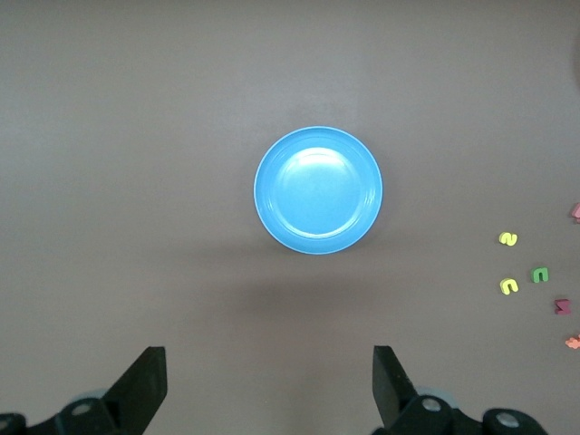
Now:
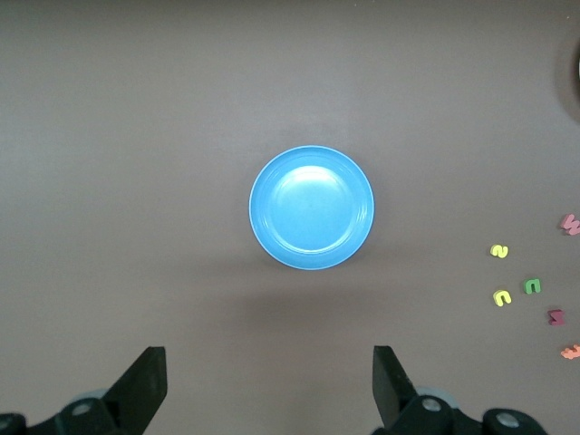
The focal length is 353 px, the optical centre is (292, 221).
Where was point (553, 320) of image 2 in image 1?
[559, 309]
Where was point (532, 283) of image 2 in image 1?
[540, 271]
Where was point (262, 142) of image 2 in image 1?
[268, 122]
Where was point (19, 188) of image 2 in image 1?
[15, 165]
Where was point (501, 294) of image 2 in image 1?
[508, 283]
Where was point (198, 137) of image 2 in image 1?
[201, 115]
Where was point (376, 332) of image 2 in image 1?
[379, 319]
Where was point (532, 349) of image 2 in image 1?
[537, 338]
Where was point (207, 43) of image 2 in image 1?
[212, 17]
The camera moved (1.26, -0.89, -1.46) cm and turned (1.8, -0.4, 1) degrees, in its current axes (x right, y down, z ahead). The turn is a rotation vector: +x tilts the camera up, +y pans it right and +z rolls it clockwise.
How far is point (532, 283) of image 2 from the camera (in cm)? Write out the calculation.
Same point in image 1: (540, 271)
Lens distortion: small
Corrected for the turn = (540, 271) rotated by (-1.8, 0.4, -1) degrees = (546, 278)
Parallax in x = 546 − 532 = 14 px
Pixels from centre = 546 − 292 = 254 px
Depth = (focal length × move right − pixels from centre × move ahead) ÷ parallax = (353 × 1.26 − 254 × (-1.46)) ÷ 14 = (444.78 − (-370.84)) ÷ 14 = 815.62 ÷ 14 = 58.3 cm
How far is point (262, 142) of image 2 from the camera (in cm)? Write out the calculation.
Same point in image 1: (268, 122)
Lens distortion: small
Corrected for the turn = (268, 122) rotated by (-1.8, 0.4, -1) degrees = (269, 134)
Parallax in y = 134 − 142 = -8 px, too small to triangulate
Depth ≈ 57.0 cm
